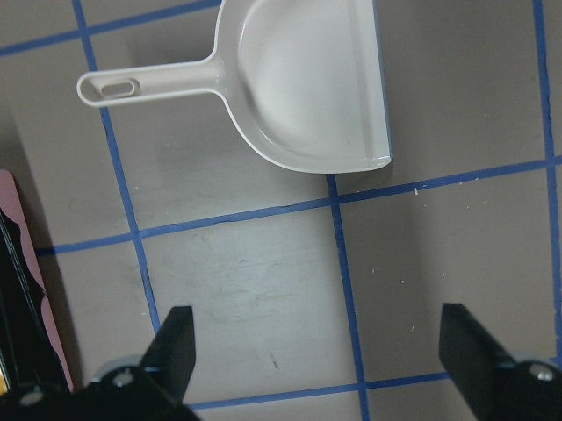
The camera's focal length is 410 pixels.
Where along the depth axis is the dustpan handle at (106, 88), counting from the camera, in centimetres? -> 38.7 centimetres
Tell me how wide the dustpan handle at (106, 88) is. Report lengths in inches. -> 1.2 inches
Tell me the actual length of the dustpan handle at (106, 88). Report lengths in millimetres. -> 142 millimetres
